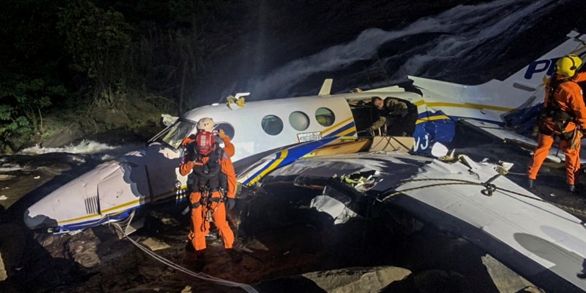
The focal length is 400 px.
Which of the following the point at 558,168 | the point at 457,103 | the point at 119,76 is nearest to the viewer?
the point at 558,168

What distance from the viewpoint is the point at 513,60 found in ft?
57.2

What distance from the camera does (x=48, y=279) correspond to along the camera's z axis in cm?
675

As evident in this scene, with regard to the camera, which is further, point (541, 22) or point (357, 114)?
point (541, 22)

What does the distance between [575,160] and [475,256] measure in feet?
10.4

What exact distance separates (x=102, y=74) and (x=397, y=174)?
48.7ft

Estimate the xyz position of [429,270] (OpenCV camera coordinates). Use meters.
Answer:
(1.86, 1.69, 5.49)

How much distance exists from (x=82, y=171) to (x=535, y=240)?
11.7 meters

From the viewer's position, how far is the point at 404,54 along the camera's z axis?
20.2 metres

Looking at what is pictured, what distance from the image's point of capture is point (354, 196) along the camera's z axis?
20.7ft

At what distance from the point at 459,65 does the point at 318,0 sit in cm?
1061

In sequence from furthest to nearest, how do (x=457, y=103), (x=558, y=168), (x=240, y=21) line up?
1. (x=240, y=21)
2. (x=457, y=103)
3. (x=558, y=168)

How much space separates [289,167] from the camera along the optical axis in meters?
7.83

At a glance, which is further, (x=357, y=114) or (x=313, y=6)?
(x=313, y=6)

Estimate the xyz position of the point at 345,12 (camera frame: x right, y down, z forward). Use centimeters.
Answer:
(317, -800, 2419)

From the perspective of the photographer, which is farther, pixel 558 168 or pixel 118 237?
pixel 558 168

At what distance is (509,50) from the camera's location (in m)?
18.1

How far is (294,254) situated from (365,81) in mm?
13869

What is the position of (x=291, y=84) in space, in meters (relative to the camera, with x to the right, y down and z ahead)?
(-0.08, -3.07, 20.12)

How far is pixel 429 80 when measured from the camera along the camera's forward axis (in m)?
11.2

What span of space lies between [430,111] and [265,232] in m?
5.74

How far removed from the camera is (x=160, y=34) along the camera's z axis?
843 inches

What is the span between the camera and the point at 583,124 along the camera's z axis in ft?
23.1
